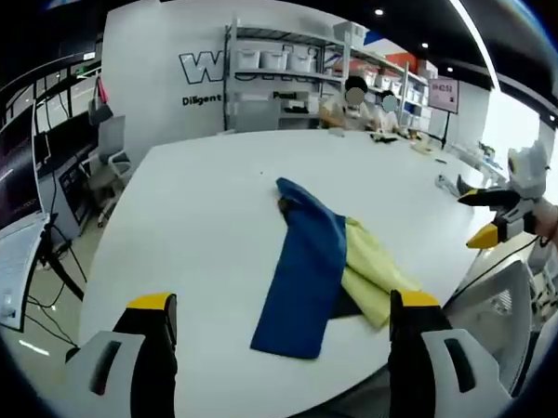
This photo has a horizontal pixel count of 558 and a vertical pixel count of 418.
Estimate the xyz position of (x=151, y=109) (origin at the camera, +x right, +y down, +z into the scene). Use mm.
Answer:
(-1656, -1286, 1916)

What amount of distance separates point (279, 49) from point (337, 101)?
1.471 m

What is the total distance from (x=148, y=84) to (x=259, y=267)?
2721 mm

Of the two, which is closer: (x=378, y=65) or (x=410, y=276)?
(x=410, y=276)

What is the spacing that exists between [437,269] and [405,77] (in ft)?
12.801

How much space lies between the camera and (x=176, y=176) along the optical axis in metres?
0.602

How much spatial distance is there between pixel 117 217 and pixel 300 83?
10.019ft

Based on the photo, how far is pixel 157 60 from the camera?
5.255ft

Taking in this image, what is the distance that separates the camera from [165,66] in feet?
5.584

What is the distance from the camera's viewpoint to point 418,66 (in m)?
2.876

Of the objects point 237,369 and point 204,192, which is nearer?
point 237,369

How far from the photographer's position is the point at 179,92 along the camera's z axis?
6.536ft

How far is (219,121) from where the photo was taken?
7.999 ft

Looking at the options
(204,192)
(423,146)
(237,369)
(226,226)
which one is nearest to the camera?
(237,369)

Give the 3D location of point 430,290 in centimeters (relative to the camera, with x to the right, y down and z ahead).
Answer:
(28.0, 15.2, 26.3)

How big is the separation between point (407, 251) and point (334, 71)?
2.941 m

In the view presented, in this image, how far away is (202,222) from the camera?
0.410 m

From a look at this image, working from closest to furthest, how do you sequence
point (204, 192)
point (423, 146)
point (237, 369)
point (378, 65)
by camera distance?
point (237, 369)
point (204, 192)
point (423, 146)
point (378, 65)

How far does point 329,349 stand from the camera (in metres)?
0.205

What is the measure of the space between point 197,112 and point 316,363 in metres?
2.777

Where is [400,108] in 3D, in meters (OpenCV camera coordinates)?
(2.206, -1.823, 2.743)

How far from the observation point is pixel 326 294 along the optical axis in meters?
0.274

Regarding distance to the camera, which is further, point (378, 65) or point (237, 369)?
point (378, 65)
